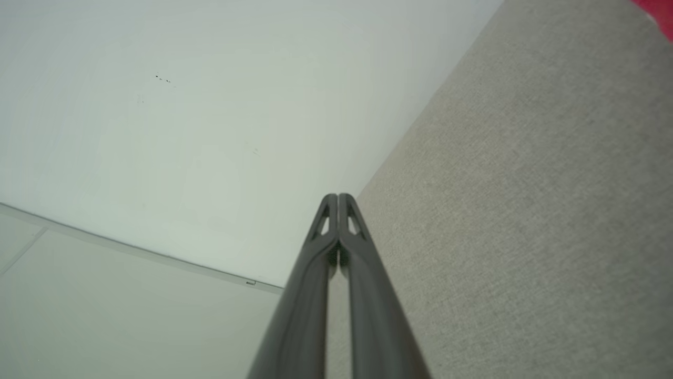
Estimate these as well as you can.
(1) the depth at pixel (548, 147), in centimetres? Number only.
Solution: 18.0
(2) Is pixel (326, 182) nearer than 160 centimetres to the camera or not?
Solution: Yes.
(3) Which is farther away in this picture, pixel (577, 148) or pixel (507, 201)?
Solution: pixel (507, 201)
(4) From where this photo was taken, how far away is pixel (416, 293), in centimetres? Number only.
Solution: 24.6
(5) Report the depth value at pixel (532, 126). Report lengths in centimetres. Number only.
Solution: 19.8
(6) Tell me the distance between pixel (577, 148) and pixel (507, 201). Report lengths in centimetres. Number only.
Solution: 5.5
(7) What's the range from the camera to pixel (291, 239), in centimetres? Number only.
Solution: 92.0
